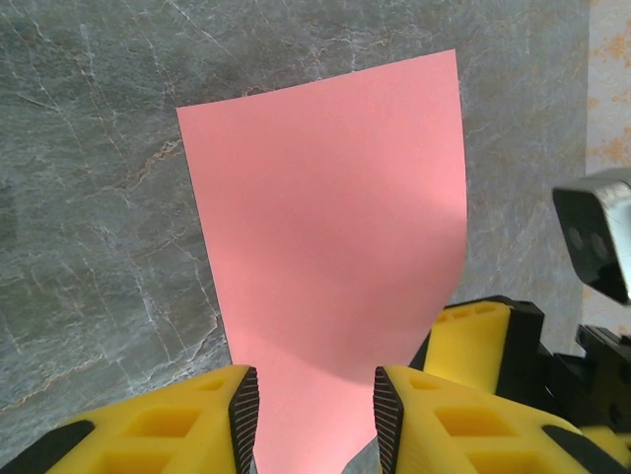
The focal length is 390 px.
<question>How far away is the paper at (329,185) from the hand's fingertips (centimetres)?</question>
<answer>10.9 cm.</answer>
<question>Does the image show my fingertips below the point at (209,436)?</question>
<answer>No.</answer>
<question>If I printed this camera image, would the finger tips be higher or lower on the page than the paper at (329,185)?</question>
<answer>Lower.</answer>
